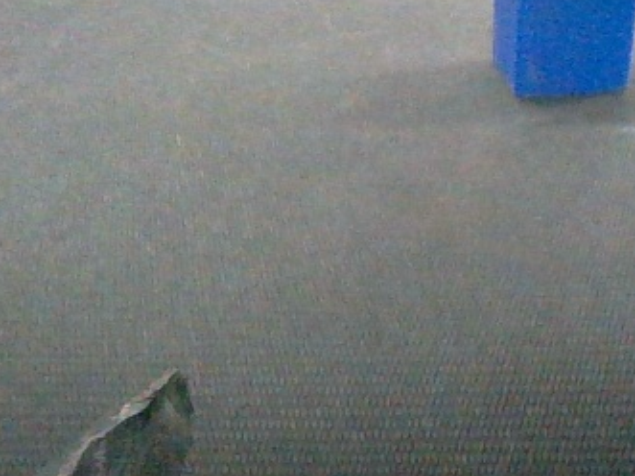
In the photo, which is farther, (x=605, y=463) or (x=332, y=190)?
(x=332, y=190)

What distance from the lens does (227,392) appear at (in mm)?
184

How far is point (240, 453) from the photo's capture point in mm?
174

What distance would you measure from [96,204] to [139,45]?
157 millimetres

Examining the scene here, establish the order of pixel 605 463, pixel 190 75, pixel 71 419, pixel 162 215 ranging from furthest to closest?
pixel 190 75, pixel 162 215, pixel 71 419, pixel 605 463

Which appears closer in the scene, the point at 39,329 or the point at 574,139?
the point at 39,329

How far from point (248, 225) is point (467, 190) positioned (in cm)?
6.8

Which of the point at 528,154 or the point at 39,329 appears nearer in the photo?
the point at 39,329

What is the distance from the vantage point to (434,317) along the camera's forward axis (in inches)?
7.59

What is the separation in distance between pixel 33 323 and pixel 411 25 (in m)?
0.245

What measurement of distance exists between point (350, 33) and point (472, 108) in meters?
0.111

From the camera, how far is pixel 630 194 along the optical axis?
22.8 cm

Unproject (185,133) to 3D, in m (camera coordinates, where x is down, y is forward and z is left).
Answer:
(-0.038, 0.294, 0.047)

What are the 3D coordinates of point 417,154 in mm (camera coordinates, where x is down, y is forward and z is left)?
(-28, 263, -34)

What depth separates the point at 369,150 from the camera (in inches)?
10.59

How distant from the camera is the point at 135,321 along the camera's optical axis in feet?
0.670

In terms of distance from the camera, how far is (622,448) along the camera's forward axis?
162 mm

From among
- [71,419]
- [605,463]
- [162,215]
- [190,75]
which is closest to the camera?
[605,463]

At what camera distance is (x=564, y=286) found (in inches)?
7.71

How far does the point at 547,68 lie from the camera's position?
0.287 m

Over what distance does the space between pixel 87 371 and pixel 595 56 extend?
209mm

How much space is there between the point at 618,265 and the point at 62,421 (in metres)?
0.142

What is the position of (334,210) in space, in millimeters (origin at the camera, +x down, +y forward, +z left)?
(-8, 237, -6)
